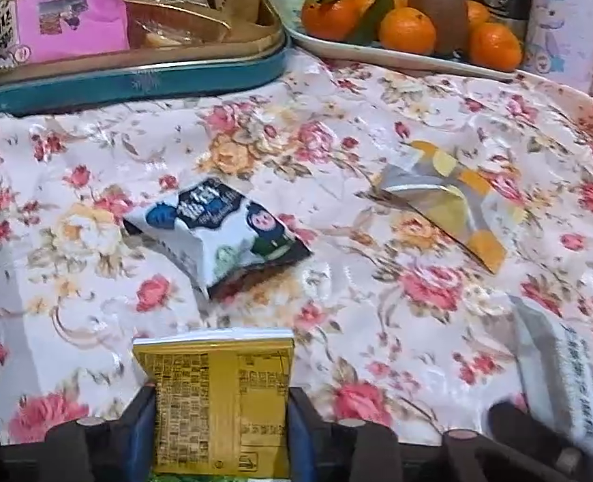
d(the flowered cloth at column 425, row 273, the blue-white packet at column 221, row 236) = 0.09 m.
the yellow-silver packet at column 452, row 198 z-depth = 0.23 m.
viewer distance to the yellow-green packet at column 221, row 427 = 0.13 m.
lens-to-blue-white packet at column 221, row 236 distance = 0.19 m.
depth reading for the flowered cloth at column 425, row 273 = 0.22 m.
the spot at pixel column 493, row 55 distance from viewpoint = 0.34 m.
